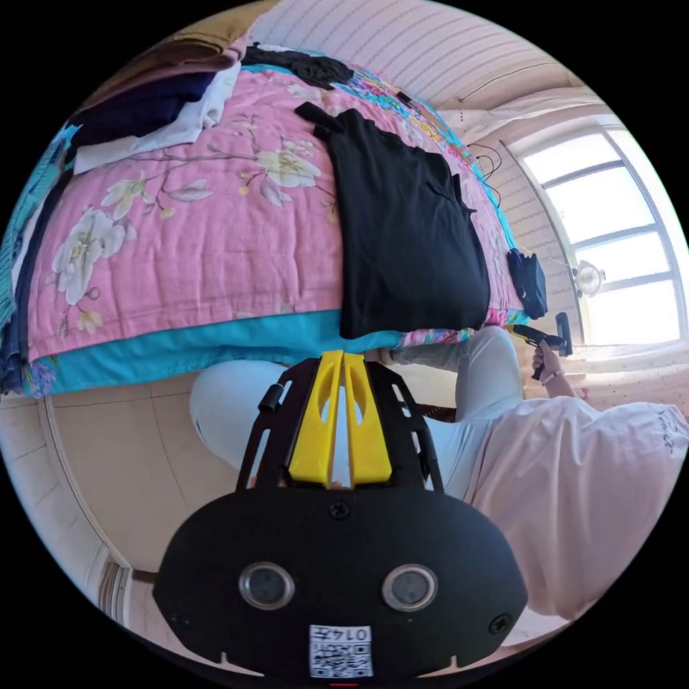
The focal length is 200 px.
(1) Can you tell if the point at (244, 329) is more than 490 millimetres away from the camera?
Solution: no
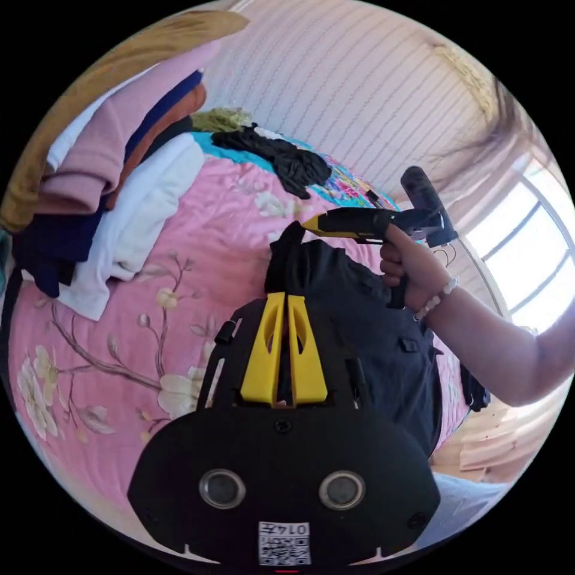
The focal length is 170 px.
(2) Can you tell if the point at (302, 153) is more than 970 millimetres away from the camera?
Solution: no
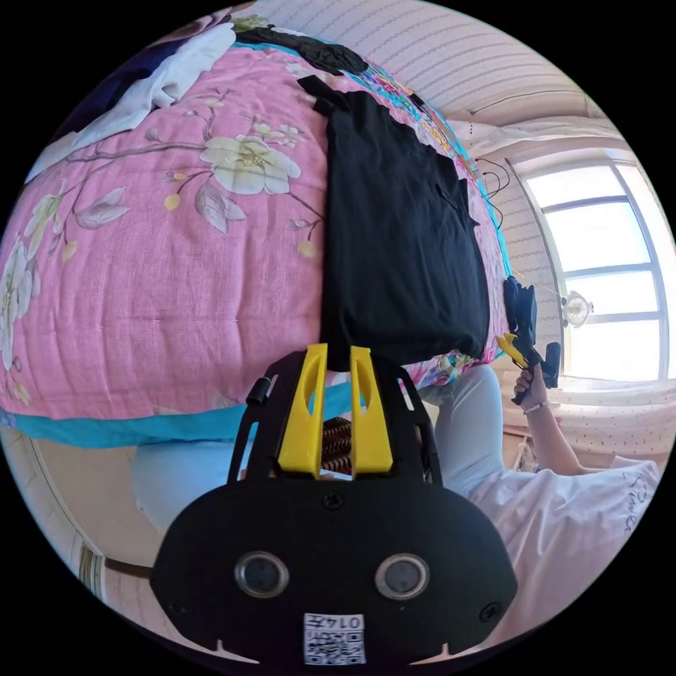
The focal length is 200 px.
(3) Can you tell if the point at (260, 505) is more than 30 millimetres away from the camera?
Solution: yes
